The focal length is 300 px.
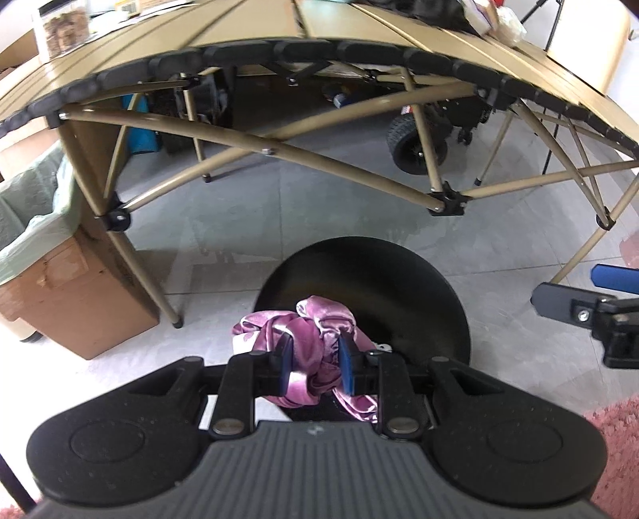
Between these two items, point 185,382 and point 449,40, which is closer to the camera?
point 185,382

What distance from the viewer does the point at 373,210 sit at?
0.743m

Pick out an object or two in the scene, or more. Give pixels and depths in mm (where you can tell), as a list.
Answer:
- pink rug (615, 439)
- green bag (36, 223)
- crumpled purple satin cloth (303, 331): 151 mm
- round black bin (368, 279): 380 mm
- tan folding table (279, 28): 121 mm

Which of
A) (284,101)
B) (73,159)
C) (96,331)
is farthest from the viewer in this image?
(284,101)

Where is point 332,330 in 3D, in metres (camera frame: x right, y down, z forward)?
(0.007, 0.033, 0.151)

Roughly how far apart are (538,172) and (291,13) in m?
1.256

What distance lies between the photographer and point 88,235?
12.38 inches

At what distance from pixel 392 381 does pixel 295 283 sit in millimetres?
256

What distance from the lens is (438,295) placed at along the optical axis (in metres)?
0.317

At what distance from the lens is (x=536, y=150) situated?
1.070m

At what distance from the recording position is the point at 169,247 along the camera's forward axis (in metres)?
0.648

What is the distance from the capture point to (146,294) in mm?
528

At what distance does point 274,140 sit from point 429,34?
0.155 metres

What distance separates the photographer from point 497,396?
2.47 inches

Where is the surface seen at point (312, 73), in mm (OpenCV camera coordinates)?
(-15, -469, 617)

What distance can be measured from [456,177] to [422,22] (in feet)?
2.486

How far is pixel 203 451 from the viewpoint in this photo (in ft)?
0.164

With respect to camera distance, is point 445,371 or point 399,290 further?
point 399,290
